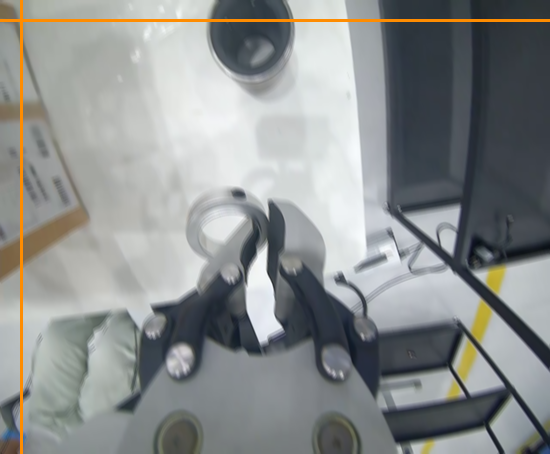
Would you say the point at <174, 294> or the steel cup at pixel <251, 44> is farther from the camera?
point at <174, 294>
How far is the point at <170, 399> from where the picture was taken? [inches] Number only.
2.0
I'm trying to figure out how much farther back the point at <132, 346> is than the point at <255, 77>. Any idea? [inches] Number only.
23.5
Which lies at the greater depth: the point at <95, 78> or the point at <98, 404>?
point at <98, 404>
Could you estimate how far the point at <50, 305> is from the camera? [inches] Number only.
13.6
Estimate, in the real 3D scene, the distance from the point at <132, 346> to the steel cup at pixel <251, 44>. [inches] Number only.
36.7
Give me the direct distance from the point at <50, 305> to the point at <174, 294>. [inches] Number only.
9.7
